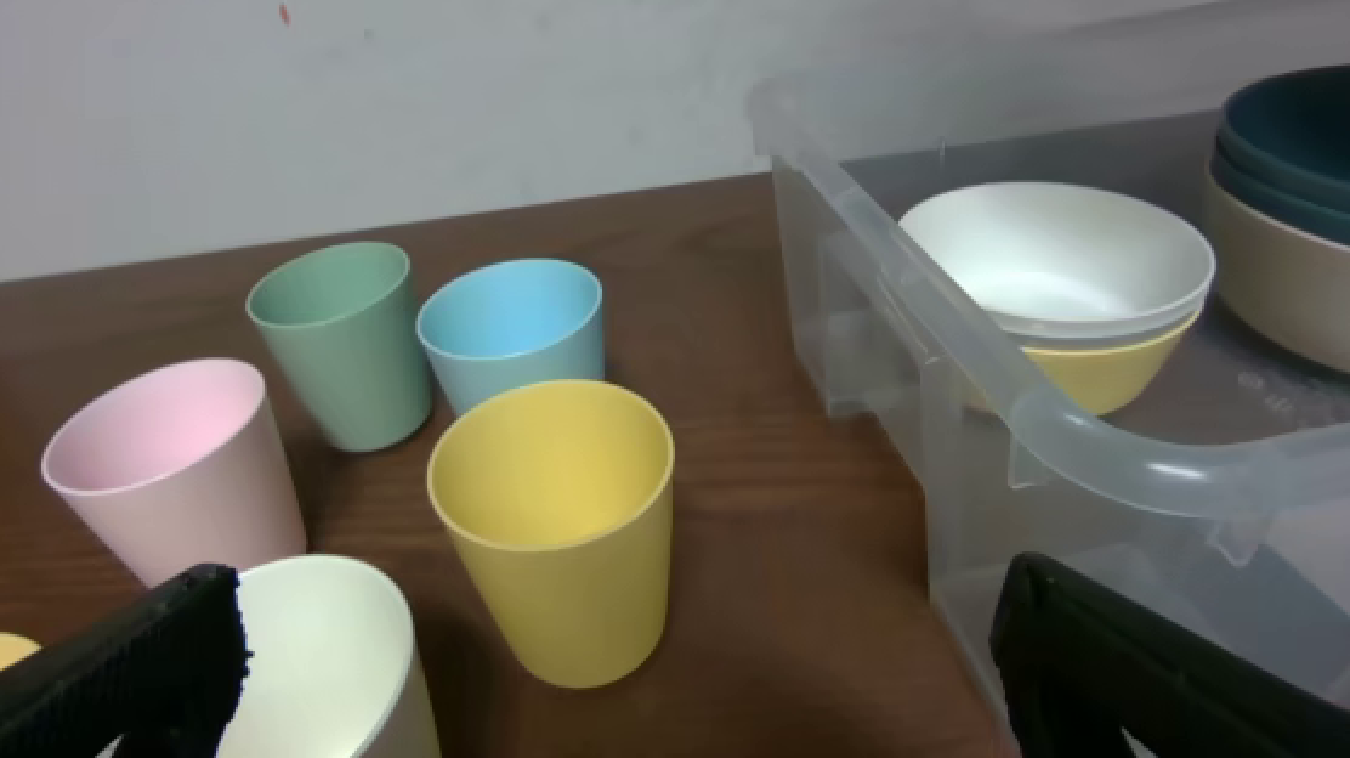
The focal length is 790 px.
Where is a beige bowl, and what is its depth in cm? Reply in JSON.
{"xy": [1295, 280], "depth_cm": 30.5}
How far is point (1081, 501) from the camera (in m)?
0.16
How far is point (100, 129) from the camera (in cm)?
56.7
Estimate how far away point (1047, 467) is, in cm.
15.3
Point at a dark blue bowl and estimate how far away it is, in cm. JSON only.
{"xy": [1295, 129], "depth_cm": 36.7}
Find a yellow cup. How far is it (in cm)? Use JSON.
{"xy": [552, 465], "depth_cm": 28.4}
